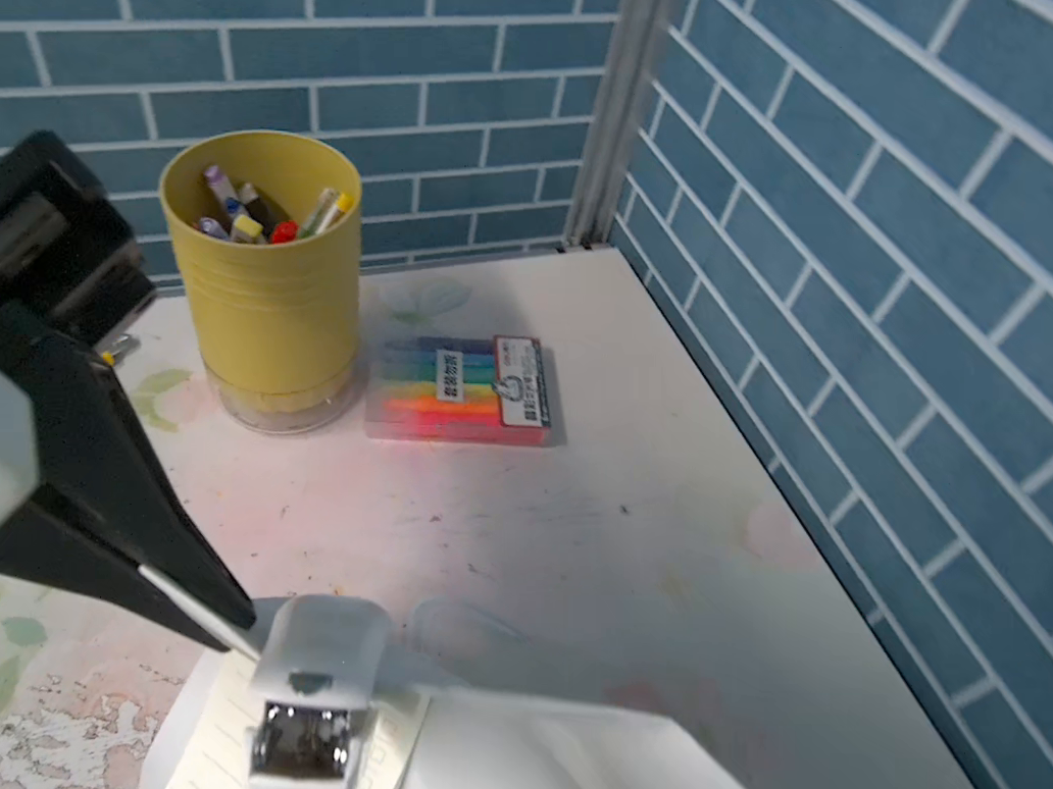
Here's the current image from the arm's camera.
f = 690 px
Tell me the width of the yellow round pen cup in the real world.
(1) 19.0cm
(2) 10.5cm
(2)
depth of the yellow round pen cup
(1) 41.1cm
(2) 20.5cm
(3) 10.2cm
(1)
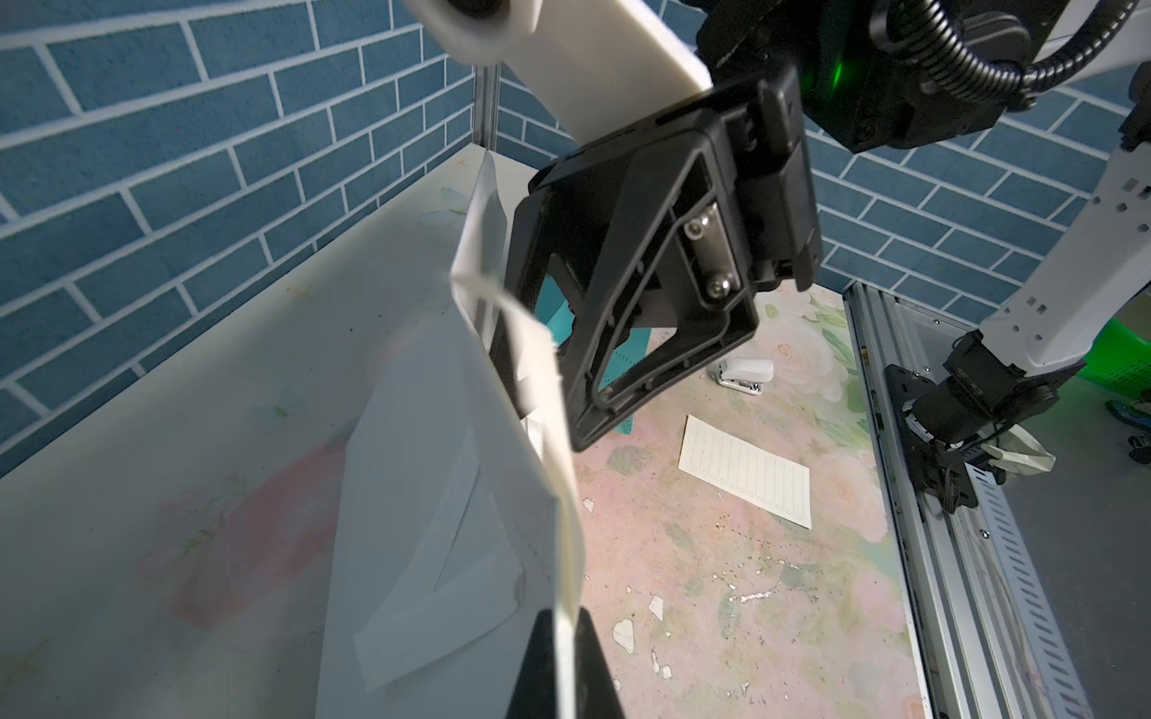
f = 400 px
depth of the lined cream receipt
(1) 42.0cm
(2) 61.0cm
(1)
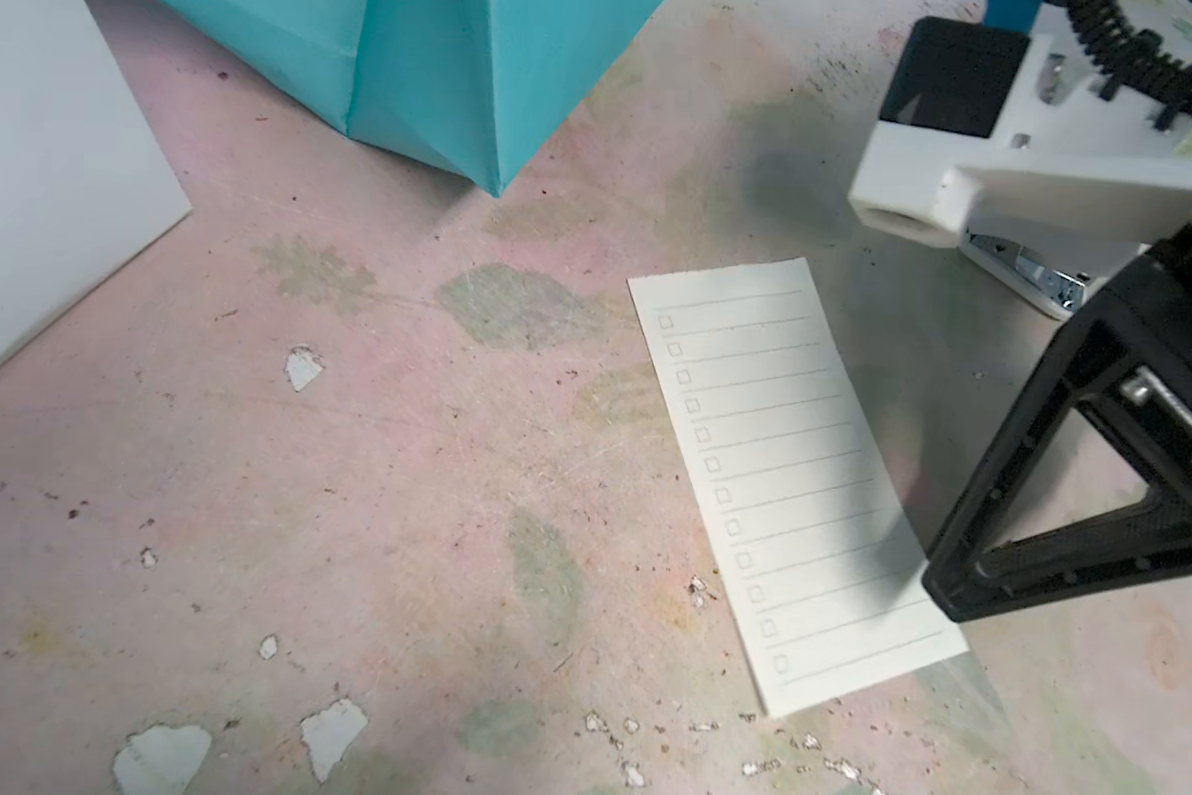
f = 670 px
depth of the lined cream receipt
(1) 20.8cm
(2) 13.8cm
(1)
